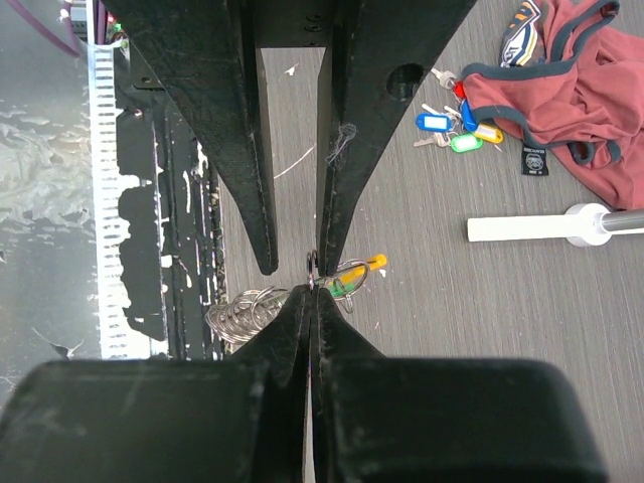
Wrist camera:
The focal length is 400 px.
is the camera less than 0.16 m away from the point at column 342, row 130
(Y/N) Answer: Y
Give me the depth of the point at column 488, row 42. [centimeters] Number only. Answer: 55.5
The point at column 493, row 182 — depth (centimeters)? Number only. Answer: 53.2
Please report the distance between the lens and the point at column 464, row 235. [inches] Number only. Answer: 20.3
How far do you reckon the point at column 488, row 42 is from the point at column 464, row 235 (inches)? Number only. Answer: 11.1
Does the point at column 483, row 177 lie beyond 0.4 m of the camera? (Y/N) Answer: Y
